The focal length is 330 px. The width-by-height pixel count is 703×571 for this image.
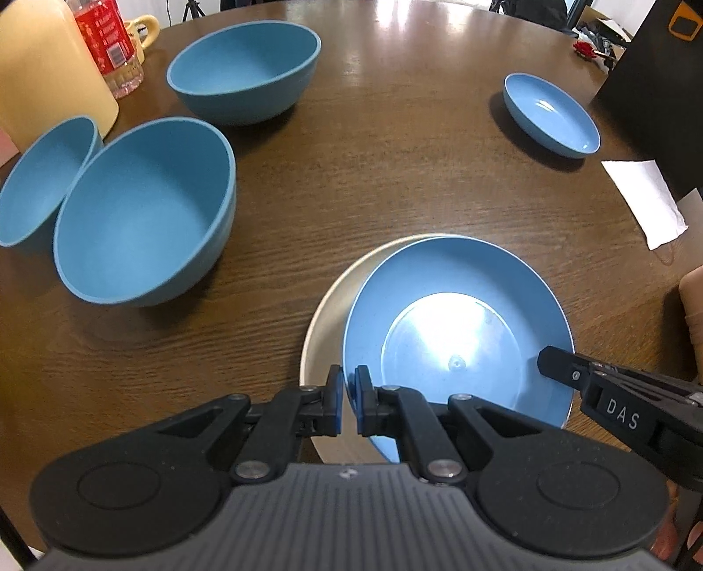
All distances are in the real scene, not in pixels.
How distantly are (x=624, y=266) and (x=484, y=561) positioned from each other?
375mm

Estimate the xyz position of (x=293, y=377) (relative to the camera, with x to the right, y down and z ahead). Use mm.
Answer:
(-39, 56, 217)

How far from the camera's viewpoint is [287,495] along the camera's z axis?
0.051 m

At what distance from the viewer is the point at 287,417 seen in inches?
3.26

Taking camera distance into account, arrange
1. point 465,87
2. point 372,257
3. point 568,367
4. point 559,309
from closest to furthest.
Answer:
point 568,367 < point 559,309 < point 372,257 < point 465,87

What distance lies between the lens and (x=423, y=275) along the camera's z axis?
0.616 ft

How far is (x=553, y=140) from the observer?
27.6 centimetres

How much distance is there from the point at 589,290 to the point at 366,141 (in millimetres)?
260

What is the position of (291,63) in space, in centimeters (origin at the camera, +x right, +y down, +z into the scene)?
(-6.4, -24.8, 28.4)

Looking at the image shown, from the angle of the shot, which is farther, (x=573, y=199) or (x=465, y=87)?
(x=465, y=87)

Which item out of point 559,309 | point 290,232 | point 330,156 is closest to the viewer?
point 559,309

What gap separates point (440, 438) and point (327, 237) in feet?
0.660

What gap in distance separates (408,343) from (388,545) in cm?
14.5

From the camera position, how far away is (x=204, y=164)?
218 mm

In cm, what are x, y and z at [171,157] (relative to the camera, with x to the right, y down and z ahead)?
(-14.5, -11.2, 22.0)

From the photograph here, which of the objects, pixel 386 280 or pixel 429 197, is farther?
pixel 429 197

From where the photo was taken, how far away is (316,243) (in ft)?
0.819

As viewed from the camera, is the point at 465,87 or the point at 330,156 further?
the point at 465,87

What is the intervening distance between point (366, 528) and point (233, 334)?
7.86 inches

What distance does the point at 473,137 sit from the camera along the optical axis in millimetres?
302

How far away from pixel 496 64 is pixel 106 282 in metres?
0.553

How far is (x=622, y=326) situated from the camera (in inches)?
9.71

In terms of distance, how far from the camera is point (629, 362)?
23.5 cm
